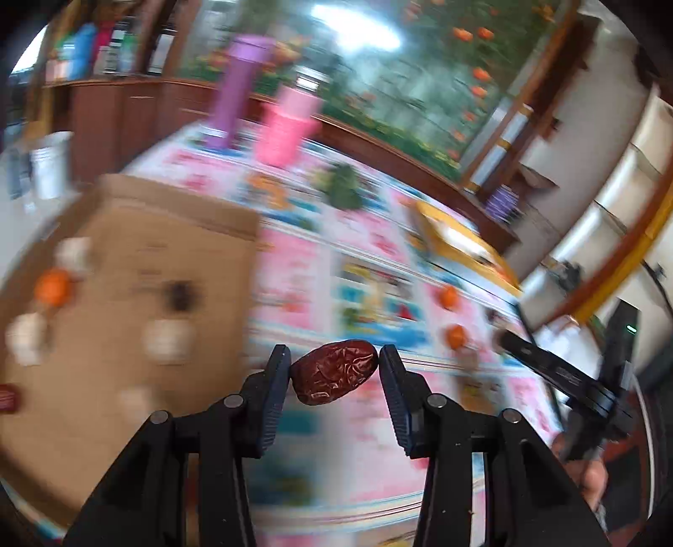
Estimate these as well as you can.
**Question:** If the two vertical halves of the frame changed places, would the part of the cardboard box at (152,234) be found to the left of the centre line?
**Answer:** no

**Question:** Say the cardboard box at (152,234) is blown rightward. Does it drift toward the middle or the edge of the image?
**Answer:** the middle

